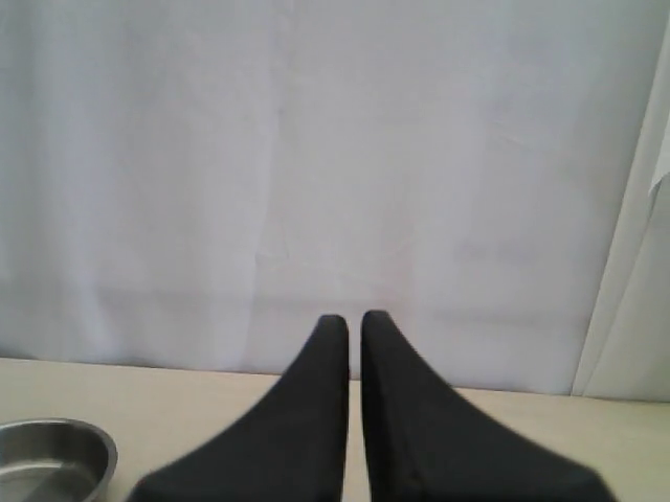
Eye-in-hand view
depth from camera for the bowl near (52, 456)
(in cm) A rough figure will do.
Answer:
54 centimeters
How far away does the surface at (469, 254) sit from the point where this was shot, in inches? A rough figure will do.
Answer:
28 inches
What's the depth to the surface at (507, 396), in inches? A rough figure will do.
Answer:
29 inches
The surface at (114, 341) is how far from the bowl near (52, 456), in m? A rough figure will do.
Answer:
0.24 meters
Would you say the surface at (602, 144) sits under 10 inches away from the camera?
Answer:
no
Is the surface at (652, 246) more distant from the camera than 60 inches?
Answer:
no
